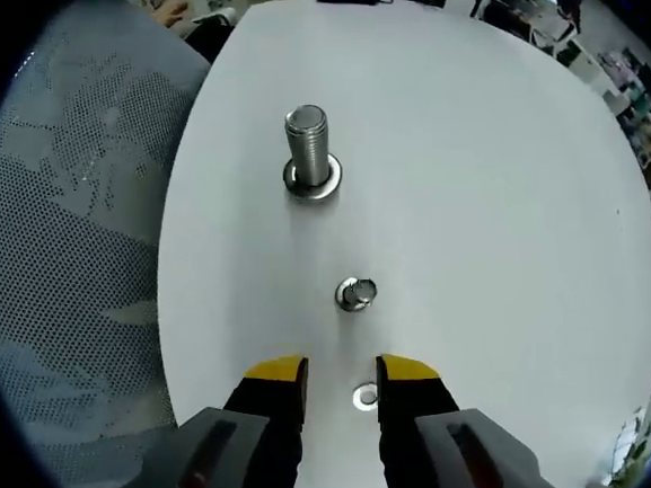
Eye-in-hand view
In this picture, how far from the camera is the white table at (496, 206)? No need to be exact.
The range from the camera to the white table at (496, 206) is 17 centimeters.
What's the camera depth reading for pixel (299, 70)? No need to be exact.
The image puts pixel (299, 70) at a depth of 21 centimeters.
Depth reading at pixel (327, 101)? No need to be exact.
Pixel (327, 101) has a depth from the camera of 19 centimeters.
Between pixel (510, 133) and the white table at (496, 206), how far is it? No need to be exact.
The actual distance between the white table at (496, 206) and pixel (510, 133) is close to 12 centimeters.
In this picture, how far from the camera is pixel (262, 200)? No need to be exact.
Pixel (262, 200) has a depth from the camera of 17 centimeters.
